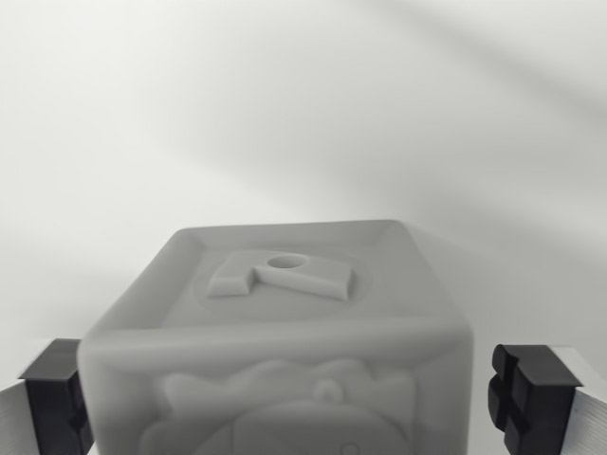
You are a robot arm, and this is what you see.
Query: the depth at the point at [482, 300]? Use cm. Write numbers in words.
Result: Eleven centimetres.
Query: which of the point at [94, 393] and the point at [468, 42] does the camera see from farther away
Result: The point at [468, 42].
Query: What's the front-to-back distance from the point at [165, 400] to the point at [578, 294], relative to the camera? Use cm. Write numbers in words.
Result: Five centimetres.
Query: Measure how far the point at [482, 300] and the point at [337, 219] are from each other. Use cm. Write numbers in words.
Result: Four centimetres.
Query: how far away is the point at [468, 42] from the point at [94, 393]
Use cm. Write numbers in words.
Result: Nine centimetres.
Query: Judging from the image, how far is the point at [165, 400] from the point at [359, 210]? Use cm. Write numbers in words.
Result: Six centimetres.
